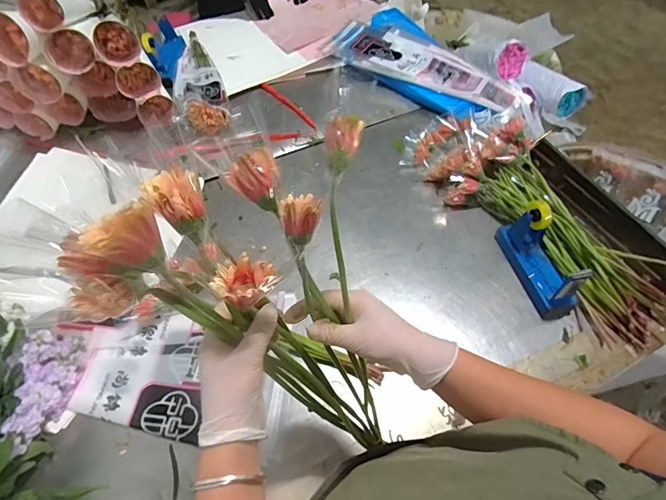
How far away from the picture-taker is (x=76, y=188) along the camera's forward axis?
39.57 inches

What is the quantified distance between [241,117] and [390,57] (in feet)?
1.624

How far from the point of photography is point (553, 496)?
217 millimetres

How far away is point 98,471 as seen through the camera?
0.618 meters

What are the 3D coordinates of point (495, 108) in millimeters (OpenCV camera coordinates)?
(457, -400, 1089)

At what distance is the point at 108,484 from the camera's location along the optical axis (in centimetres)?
60.5

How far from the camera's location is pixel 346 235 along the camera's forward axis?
2.821 ft

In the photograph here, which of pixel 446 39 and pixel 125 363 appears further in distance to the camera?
pixel 446 39

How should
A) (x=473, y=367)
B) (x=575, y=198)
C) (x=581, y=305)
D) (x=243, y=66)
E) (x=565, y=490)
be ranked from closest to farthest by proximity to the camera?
(x=565, y=490) < (x=473, y=367) < (x=581, y=305) < (x=575, y=198) < (x=243, y=66)

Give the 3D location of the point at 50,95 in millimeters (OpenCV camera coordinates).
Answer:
(-716, -390, 976)

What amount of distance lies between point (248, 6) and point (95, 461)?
4.702ft

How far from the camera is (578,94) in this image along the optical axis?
51.64 inches

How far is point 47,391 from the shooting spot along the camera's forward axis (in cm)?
63.5

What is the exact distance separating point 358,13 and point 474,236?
1.014 metres

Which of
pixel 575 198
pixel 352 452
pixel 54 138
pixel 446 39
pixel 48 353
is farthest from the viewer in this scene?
pixel 446 39

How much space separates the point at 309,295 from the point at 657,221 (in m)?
1.396

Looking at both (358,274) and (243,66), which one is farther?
(243,66)

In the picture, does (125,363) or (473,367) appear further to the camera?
(125,363)

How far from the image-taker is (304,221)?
1.041ft

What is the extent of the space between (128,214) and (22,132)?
1107 mm

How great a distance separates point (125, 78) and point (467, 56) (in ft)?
3.801

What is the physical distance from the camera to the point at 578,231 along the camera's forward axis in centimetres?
80.0

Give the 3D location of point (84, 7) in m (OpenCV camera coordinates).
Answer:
(-0.721, -0.701, 1.118)
